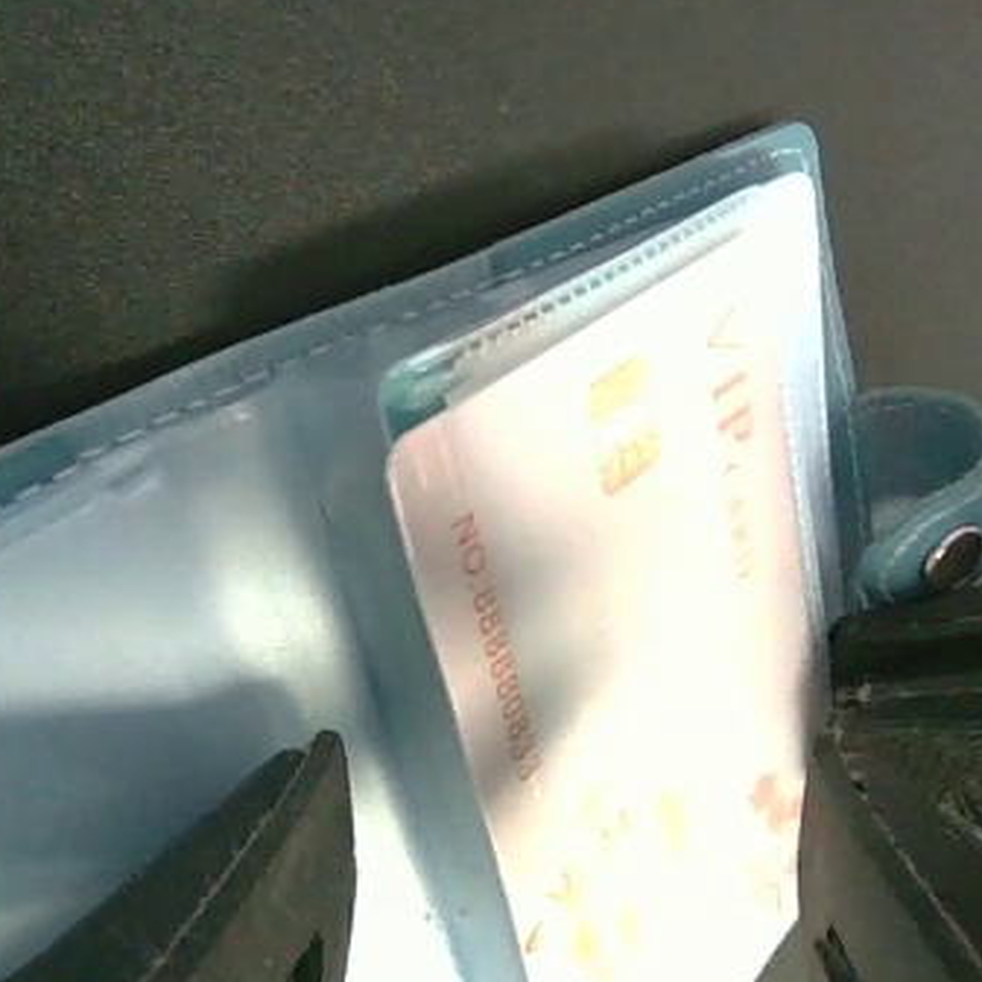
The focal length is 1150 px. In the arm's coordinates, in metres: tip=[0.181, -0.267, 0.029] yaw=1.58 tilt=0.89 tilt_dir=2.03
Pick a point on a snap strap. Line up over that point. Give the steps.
Snap strap: pixel (925, 501)
Going straight down, the gripper lands at: (512, 784)
Offset right in the picture ≈ 0.069 m
Offset up in the picture ≈ 0.017 m
Picture right, in the arm's axes = (cos(yaw), sin(yaw)) = (cos(1.58), sin(1.58)) = (-0.009, 1.000)
Picture up, in the arm's axes = (-sin(yaw), cos(yaw)) = (-1.000, -0.009)
Move = offset right × picture right + offset up × picture up = 0.069 × (-0.009, 1.000) + 0.017 × (-1.000, -0.009) = (-0.018, 0.069) m
Target = tip + move = (0.181, -0.267) + (-0.018, 0.069) = (0.163, -0.198) m
Length of the move = √((-0.018)² + 0.069²) = 0.071 m
Lined up before the move (within 0.02 m)? 0.071 ≥ 0.02, so no
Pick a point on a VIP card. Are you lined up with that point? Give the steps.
VIP card: pixel (623, 641)
Going straight down, the gripper lands at: (512, 784)
Offset right in the picture ≈ 0.015 m
Offset up in the picture ≈ 0.010 m
Picture right, in the arm's axes = (cos(yaw), sin(yaw)) = (cos(1.58), sin(1.58)) = (-0.009, 1.000)
Picture up, in the arm's axes = (-sin(yaw), cos(yaw)) = (-1.000, -0.009)
Move = offset right × picture right + offset up × picture up = 0.015 × (-0.009, 1.000) + 0.010 × (-1.000, -0.009) = (-0.010, 0.015) m
Target = tip + move = (0.181, -0.267) + (-0.010, 0.015) = (0.171, -0.252) m
Length of the move = √((-0.010)² + 0.015²) = 0.018 m
Lined up (within 0.02 m)? 0.018 < 0.02, so yes
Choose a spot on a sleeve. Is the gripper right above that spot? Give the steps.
Sleeve: pixel (71, 612)
Going straight down, the gripper lands at: (512, 784)
Offset right in the picture ≈ -0.033 m
Offset up in the picture ≈ 0.020 m
Picture right, in the arm's axes = (cos(yaw), sin(yaw)) = (cos(1.58), sin(1.58)) = (-0.009, 1.000)
Picture up, in the arm's axes = (-sin(yaw), cos(yaw)) = (-1.000, -0.009)
Move = offset right × picture right + offset up × picture up = -0.033 × (-0.009, 1.000) + 0.020 × (-1.000, -0.009) = (-0.020, -0.033) m
Target = tip + move = (0.181, -0.267) + (-0.020, -0.033) = (0.161, -0.300) m
Length of the move = √((-0.020)² + (-0.033)²) = 0.039 m
Lined up (within 0.02 m)? 0.039 ≥ 0.02, so no
